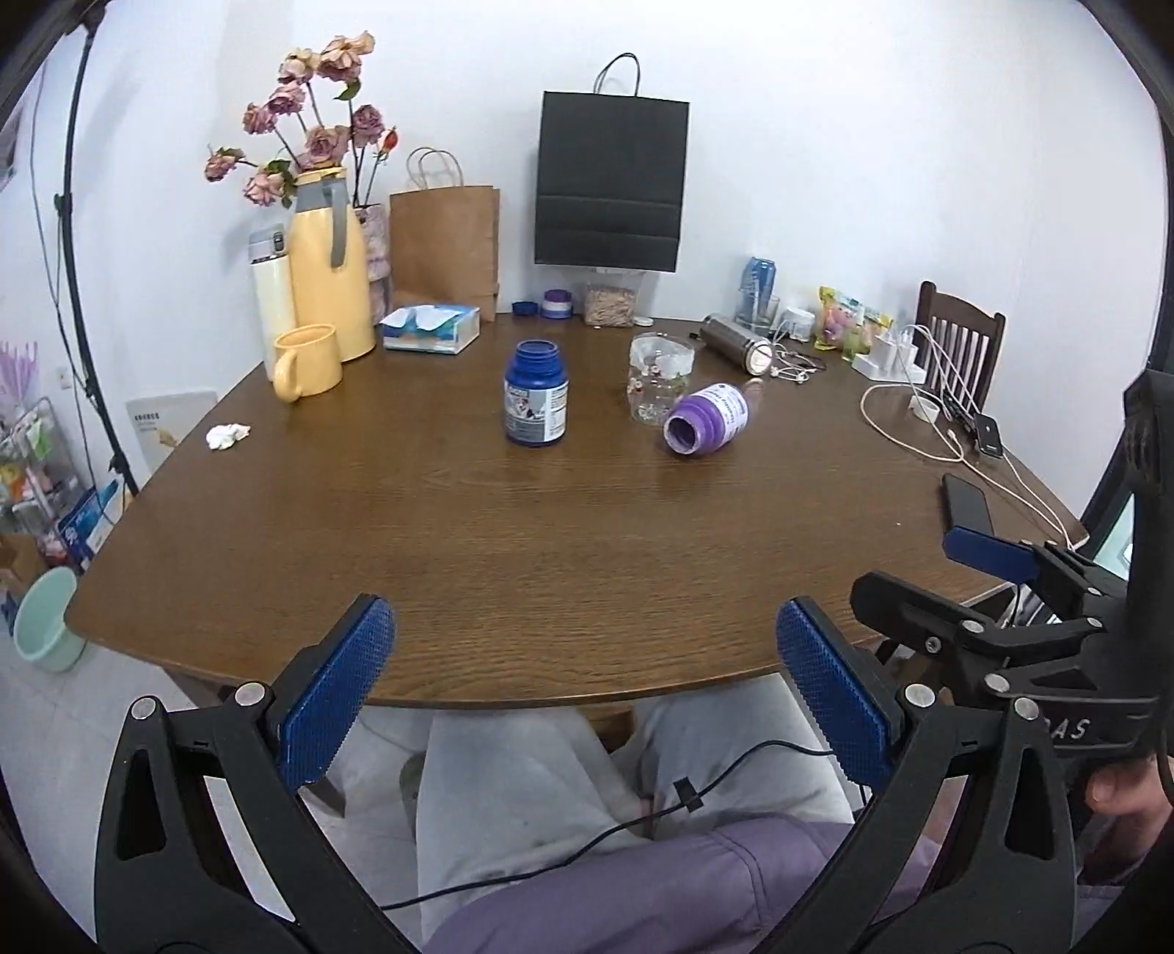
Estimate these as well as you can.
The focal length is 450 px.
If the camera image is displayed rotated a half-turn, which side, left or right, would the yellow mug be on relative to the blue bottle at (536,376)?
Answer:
Right
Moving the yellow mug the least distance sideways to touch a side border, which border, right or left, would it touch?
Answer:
Left
